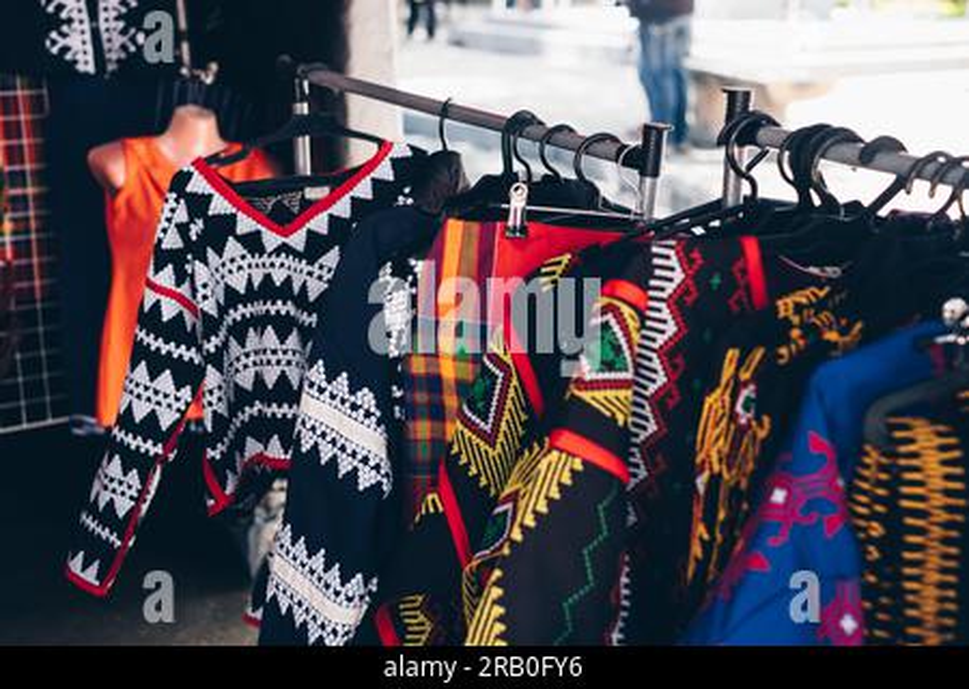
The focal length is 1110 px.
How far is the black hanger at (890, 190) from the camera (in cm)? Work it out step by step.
Edges: (875, 137), (875, 218)
Actual size ≈ 7.3 cm
Size in the image = 218 - 137 = 81 px
Depth = focal length · actual size / size in the image = 1110 · 7.3 / 81 = 100.0 cm
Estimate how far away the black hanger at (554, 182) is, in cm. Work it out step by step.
Edges: (563, 124), (563, 209)
Actual size ≈ 10.1 cm
Size in the image = 209 - 124 = 85 px
Depth = focal length · actual size / size in the image = 1110 · 10.1 / 85 = 131.9 cm
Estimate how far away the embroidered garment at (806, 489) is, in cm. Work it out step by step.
Edges: (927, 322), (769, 645)
Actual size ≈ 26.9 cm
Size in the image = √((927 - 769)² + (645 - 322)²) = 360 px
Depth = focal length · actual size / size in the image = 1110 · 26.9 / 360 = 82.9 cm
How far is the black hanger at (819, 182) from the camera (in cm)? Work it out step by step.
Edges: (845, 128), (821, 206)
Actual size ≈ 7.7 cm
Size in the image = √((845 - 821)² + (206 - 128)²) = 82 px
Depth = focal length · actual size / size in the image = 1110 · 7.7 / 82 = 104.2 cm
